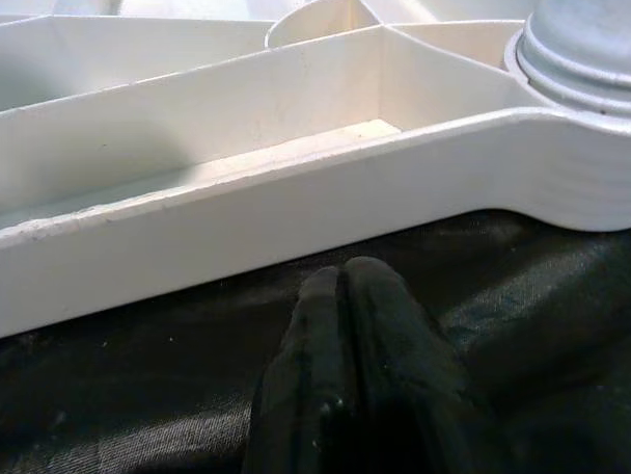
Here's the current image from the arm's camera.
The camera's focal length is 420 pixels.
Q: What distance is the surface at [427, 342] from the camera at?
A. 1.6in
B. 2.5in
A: B.
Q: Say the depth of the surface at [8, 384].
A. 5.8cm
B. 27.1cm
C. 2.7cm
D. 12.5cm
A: D.
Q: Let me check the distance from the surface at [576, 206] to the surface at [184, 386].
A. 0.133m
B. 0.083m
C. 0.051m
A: A.
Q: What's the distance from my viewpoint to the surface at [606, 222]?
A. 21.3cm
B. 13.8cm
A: B.
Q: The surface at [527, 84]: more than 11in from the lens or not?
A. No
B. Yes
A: A.
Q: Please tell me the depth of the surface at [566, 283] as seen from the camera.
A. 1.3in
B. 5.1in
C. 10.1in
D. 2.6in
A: B.
